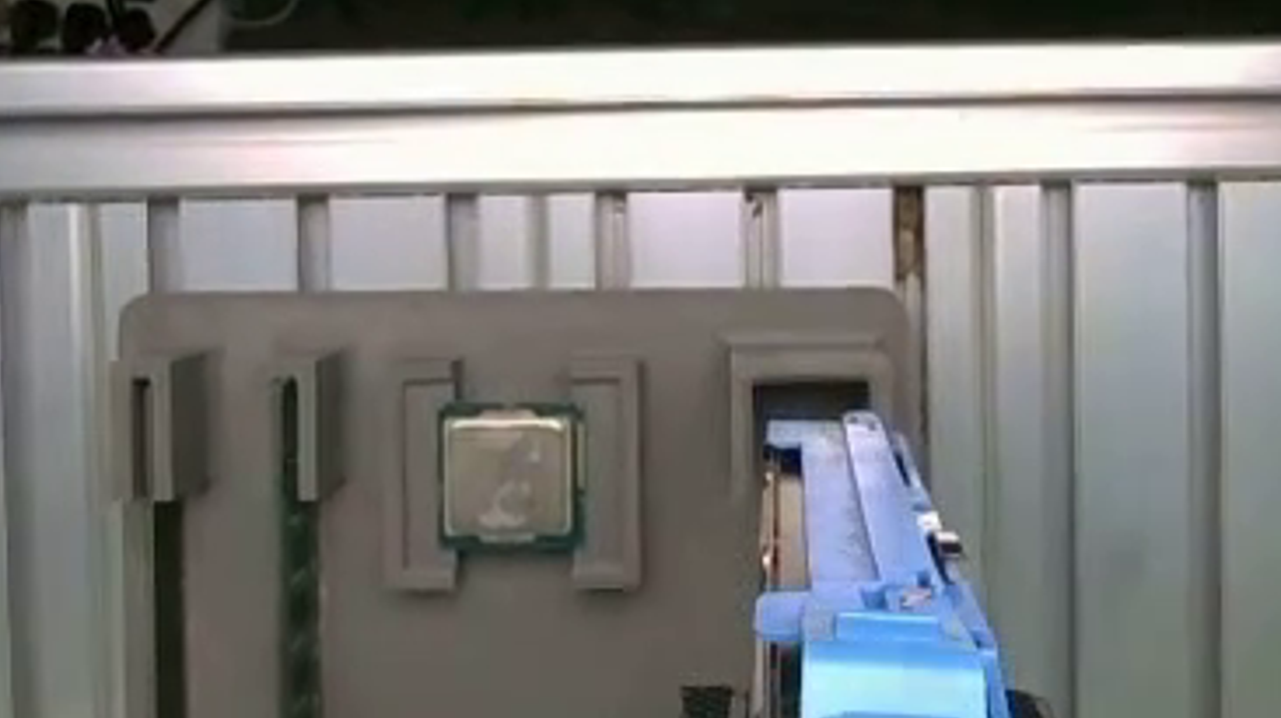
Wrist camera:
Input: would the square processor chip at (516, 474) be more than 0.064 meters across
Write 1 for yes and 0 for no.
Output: 0
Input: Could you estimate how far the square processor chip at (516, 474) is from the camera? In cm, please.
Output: It's about 35 centimeters away.
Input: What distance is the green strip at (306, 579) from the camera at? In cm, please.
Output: 35 centimeters or so.
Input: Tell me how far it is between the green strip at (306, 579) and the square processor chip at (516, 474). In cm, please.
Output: That's roughly 6 centimeters.
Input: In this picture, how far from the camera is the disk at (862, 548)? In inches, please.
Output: Depth: 7 inches.
